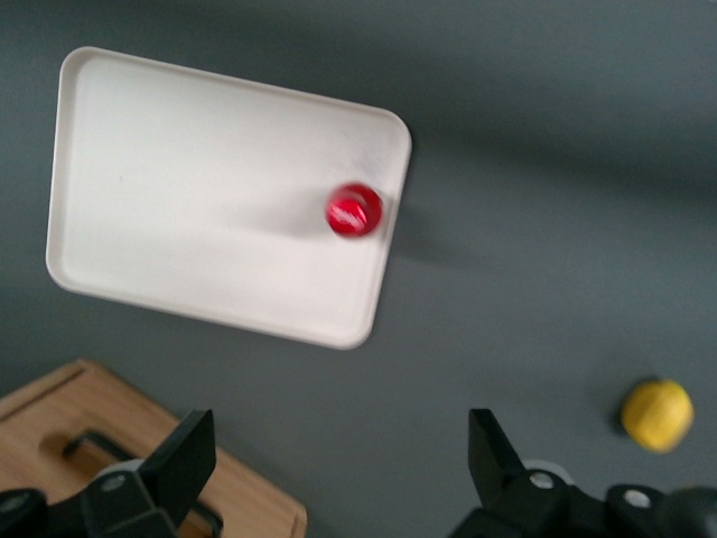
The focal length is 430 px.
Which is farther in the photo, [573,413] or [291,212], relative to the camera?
[573,413]

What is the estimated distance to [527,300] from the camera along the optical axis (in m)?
0.500

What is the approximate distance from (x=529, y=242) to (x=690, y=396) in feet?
0.922

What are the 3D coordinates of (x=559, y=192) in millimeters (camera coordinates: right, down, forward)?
(218, -86, 478)

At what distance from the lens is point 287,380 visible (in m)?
0.520

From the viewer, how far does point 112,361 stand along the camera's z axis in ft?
1.700

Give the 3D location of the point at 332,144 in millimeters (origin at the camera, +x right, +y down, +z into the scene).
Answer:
(-34, -137, 470)

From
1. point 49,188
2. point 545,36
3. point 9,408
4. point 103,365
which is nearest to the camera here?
point 9,408

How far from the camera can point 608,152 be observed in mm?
471

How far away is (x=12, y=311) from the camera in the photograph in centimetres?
50.8

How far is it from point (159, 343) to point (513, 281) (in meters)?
0.423

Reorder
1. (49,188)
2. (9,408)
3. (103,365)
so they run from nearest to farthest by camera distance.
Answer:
(9,408) < (49,188) < (103,365)

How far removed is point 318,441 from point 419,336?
18.2cm

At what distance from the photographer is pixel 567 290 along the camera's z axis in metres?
0.498

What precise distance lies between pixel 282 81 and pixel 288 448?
1.417ft

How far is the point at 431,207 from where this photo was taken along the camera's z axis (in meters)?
0.482

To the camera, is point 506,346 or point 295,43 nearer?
point 295,43

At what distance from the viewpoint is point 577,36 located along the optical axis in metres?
0.450

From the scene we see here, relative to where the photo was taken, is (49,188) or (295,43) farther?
(49,188)

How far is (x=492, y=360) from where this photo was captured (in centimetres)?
51.3

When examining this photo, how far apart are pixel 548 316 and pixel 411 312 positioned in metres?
0.160

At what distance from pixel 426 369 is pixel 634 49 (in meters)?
0.416

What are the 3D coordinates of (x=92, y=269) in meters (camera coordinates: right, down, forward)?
(-0.315, 0.000, 0.498)
